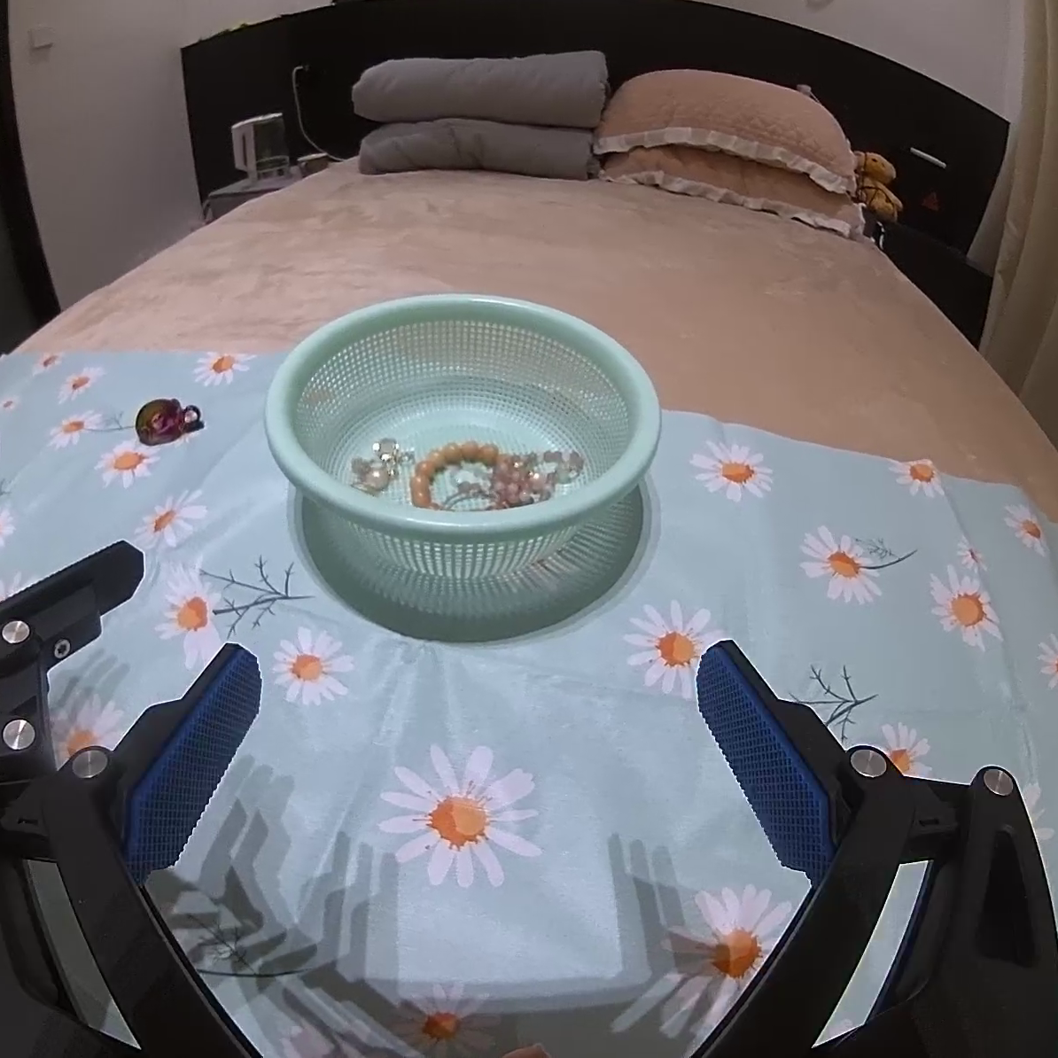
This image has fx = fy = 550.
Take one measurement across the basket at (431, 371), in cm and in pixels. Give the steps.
Actual size ≈ 18.6 cm
Opposite edges: (268, 437), (657, 437)
Apparent size = 657 − 268 = 389 px
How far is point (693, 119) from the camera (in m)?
0.967
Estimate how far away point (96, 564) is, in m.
0.114
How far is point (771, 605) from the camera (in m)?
0.258
